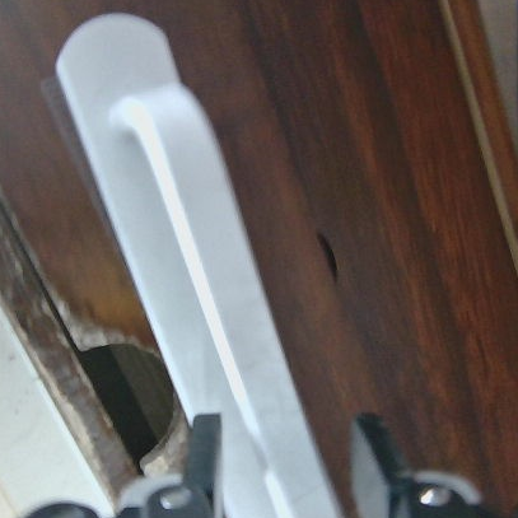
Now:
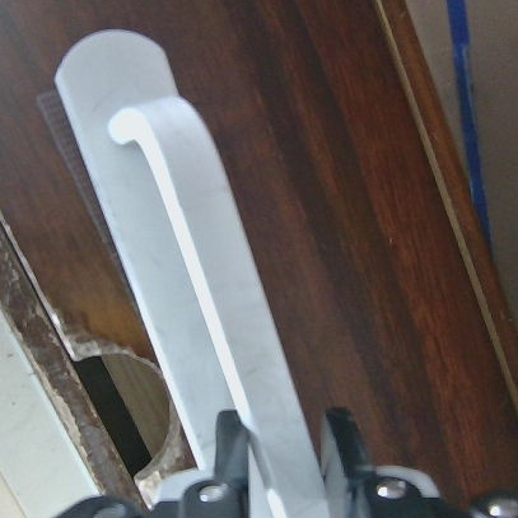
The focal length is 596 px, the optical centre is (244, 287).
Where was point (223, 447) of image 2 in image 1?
moved
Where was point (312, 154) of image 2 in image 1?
[351, 130]
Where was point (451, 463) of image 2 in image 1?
[490, 469]
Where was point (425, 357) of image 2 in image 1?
[467, 355]
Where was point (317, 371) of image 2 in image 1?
[351, 371]
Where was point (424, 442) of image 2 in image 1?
[462, 446]
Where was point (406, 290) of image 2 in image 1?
[449, 282]
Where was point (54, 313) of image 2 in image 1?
[61, 310]
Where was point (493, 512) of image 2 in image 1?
on the gripper
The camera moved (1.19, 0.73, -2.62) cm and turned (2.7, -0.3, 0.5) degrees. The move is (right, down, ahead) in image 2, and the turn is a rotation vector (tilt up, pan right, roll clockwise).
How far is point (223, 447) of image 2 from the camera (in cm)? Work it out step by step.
Same point in image 1: it moved, so can't triangulate
Estimated depth ≈ 12.9 cm
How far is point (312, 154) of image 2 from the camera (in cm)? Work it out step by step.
Same point in image 1: (351, 130)
Lens distortion: small
Without the rotation = (351, 130) rotated by (-2.7, 0.3, -0.5) degrees = (352, 159)
Shift in x = 352 - 312 = 40 px
Pixels from centre = 352 - 244 = 108 px
Depth = (focal length · move right - pixels from centre · move ahead) / shift = (596 · 1.19 - 108 · (-2.62)) / 40 = (709.24 - (-282.96)) / 40 = 992.2 / 40 = 24.8 cm
